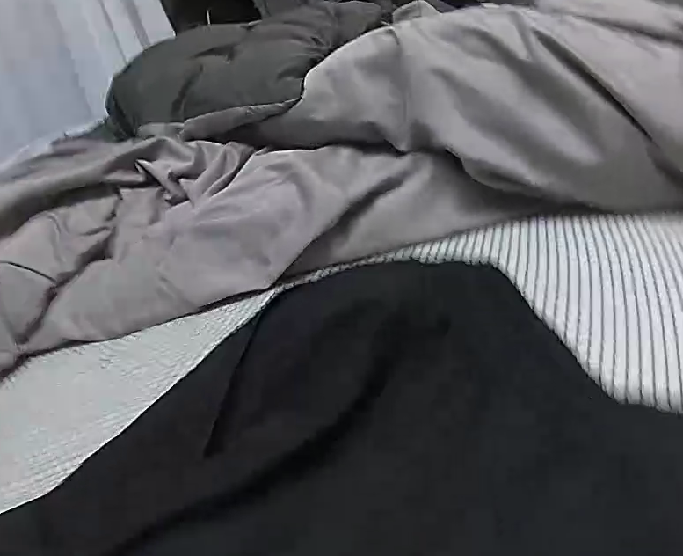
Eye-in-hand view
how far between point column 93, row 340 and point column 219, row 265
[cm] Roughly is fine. About 18 cm.
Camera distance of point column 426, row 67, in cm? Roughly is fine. Point column 426, row 67 sits about 49 cm away.
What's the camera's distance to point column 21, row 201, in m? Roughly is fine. Point column 21, row 201 sits about 0.66 m away.
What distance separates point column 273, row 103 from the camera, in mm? 608 mm.
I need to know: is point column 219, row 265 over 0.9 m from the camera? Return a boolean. False
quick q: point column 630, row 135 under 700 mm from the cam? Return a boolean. True
